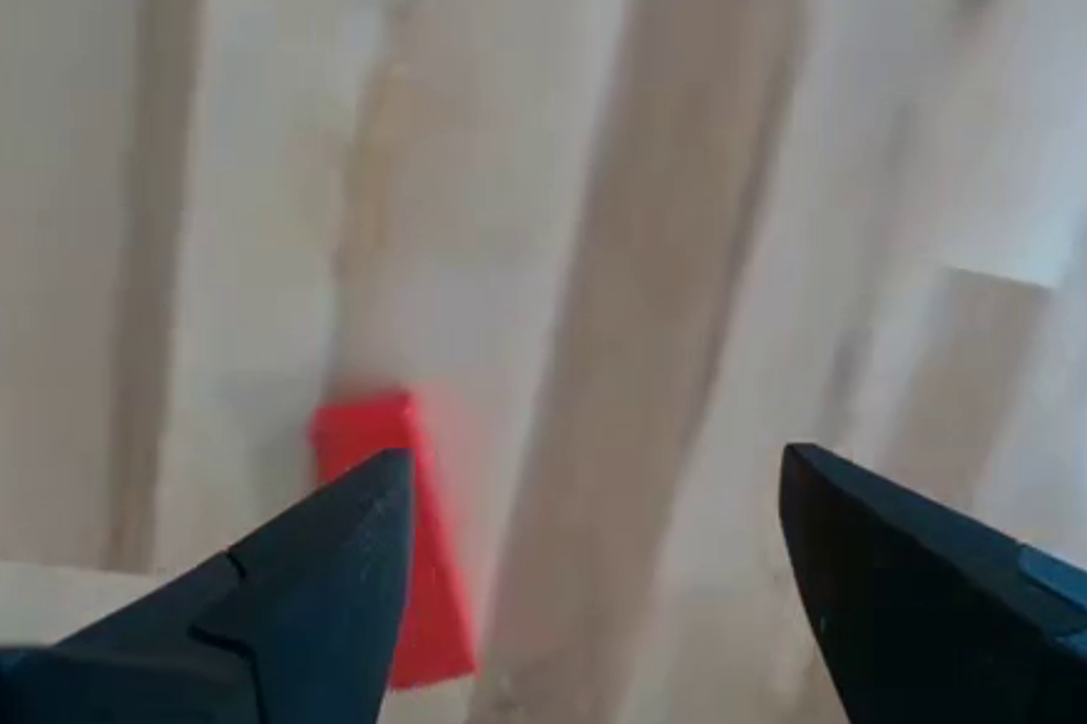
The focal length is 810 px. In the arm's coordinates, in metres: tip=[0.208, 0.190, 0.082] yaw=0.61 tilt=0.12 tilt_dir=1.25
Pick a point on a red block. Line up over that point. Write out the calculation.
Red block: at (361, 426)
Spot straight below the gripper: (537, 306)
Gap right in the image ≈ -0.043 m
Gap up in the image ≈ -0.026 m
Image right, in the arm's axes = (cos(yaw), sin(yaw)) = (cos(0.61), sin(0.61)) = (0.820, 0.573)
Image up, in the arm's axes = (-sin(yaw), cos(yaw)) = (-0.573, 0.820)
Move = gap right × image right + gap up × image up = -0.043 × (0.820, 0.573) + (-0.026) × (-0.573, 0.820) = (-0.020, -0.046) m
New position = tip + move = (0.208, 0.190) + (-0.020, -0.046) = (0.188, 0.144) m
Distance to move = √((-0.020)² + (-0.046)²) = 0.050 m
Lined up before the move (within 0.02 m)? 0.050 ≥ 0.02, so no
